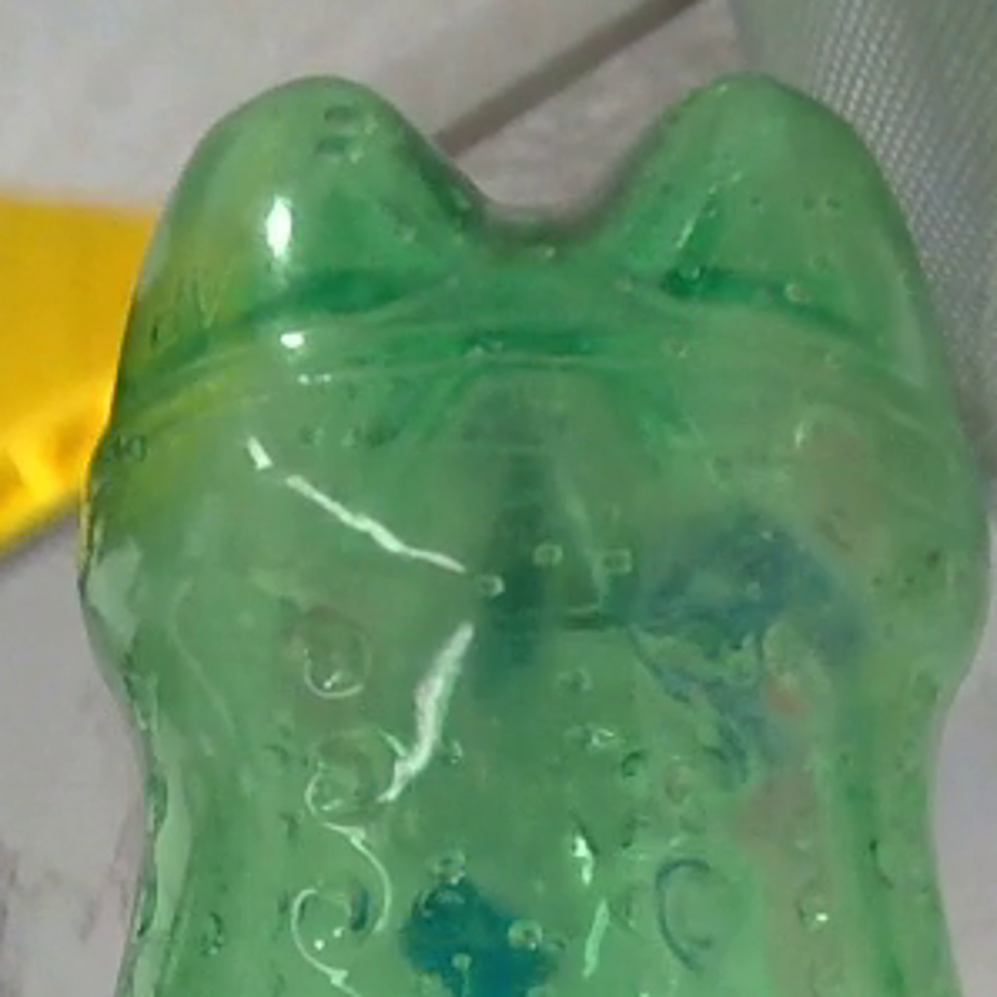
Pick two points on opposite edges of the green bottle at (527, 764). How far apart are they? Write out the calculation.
Real span ≈ 4.4 cm
Endpoints: (145, 764), (931, 764)
Apparent span = 931 − 145 = 786 px
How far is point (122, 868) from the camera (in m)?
0.347
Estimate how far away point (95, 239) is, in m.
0.172
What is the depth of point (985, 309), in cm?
28.8
